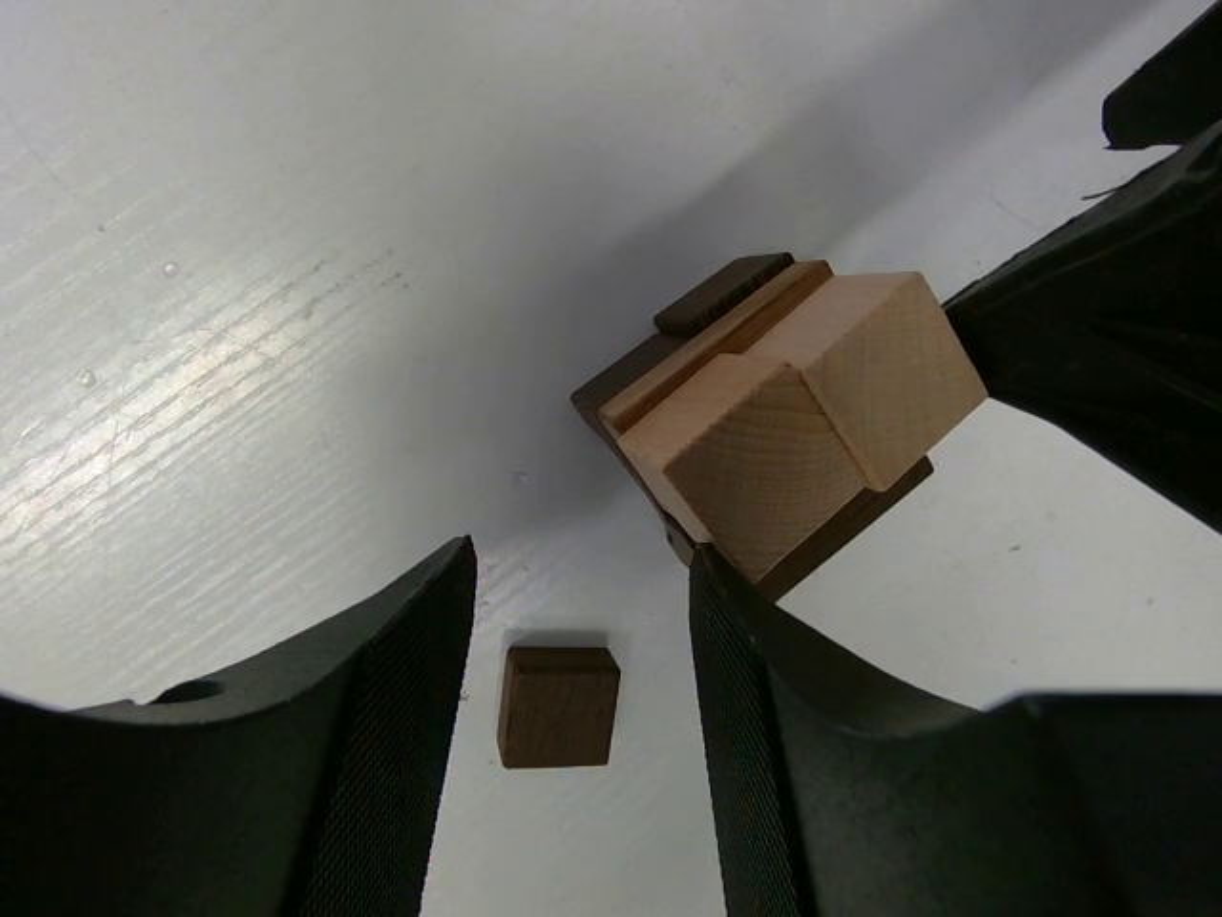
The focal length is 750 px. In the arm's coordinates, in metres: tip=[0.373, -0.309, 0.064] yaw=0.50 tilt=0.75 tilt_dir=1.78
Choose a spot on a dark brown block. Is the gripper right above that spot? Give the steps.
Dark brown block: pixel (562, 692)
Where the gripper would land: (537, 497)
Offset right in the image ≈ 0.004 m
Offset up in the image ≈ -0.051 m
Image right, in the arm's axes = (cos(yaw), sin(yaw)) = (cos(0.50), sin(0.50)) = (0.878, 0.479)
Image up, in the arm's axes = (-sin(yaw), cos(yaw)) = (-0.479, 0.878)
Move = offset right * image right + offset up * image up = 0.004 * (0.878, 0.479) + (-0.051) * (-0.479, 0.878) = (0.028, -0.043) m
New position = tip + move = (0.373, -0.309) + (0.028, -0.043) = (0.401, -0.352) m
Distance to move = sqrt(0.028^2 + (-0.043)^2) = 0.051 m
Lined up (within 0.02 m)? 0.051 >= 0.02, so no
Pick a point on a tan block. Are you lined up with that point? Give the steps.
Tan block: pixel (871, 342)
Where the gripper would land: (537, 497)
Offset right in the image ≈ 0.049 m
Offset up in the image ≈ 0.042 m
Image right, in the arm's axes = (cos(yaw), sin(yaw)) = (cos(0.50), sin(0.50)) = (0.878, 0.479)
Image up, in the arm's axes = (-sin(yaw), cos(yaw)) = (-0.479, 0.878)
Move = offset right * image right + offset up * image up = 0.049 * (0.878, 0.479) + 0.042 * (-0.479, 0.878) = (0.023, 0.060) m
New position = tip + move = (0.373, -0.309) + (0.023, 0.060) = (0.396, -0.249) m
Distance to move = sqrt(0.023^2 + 0.060^2) = 0.064 m
Lined up (within 0.02 m)? 0.064 >= 0.02, so no
